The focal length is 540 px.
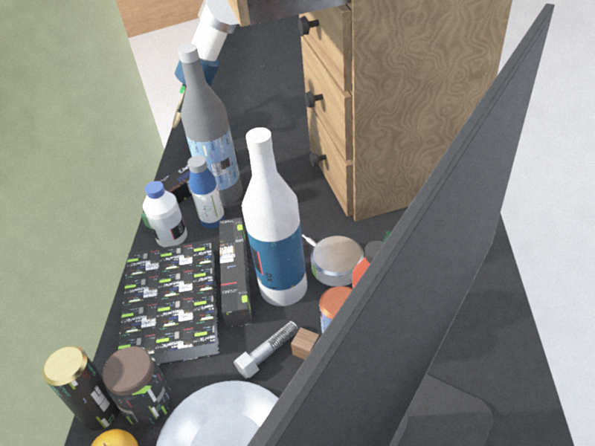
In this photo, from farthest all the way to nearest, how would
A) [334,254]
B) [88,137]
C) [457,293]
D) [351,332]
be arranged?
[88,137], [334,254], [457,293], [351,332]

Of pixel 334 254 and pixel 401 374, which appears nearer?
pixel 401 374

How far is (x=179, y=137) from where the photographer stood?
117.8 cm

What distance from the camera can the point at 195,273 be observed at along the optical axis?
860 millimetres

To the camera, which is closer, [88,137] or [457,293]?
[457,293]

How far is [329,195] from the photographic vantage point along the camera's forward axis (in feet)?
3.311

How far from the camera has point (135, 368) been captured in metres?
0.672

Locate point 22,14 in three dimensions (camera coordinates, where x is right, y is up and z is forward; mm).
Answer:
(-588, 447, 1153)

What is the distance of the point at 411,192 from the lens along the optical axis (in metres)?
0.950

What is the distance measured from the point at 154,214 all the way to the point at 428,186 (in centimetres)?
64.1

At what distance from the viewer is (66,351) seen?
65.8 centimetres

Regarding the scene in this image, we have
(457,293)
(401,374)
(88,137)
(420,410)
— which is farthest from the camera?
(88,137)

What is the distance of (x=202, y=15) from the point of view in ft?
3.199

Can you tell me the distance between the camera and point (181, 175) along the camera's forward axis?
3.371 ft

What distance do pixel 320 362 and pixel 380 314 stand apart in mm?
76

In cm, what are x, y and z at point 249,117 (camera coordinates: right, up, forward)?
(-10.8, 23.6, 120.9)

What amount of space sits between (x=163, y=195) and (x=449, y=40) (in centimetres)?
50.2

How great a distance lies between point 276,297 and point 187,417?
8.46 inches

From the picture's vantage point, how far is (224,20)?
37.84 inches

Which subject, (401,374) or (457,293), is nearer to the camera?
(401,374)

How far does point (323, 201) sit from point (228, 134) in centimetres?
21.3

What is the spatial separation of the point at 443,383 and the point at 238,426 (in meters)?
0.279

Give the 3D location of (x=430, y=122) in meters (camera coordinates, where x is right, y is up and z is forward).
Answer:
(0.210, 0.159, 0.851)
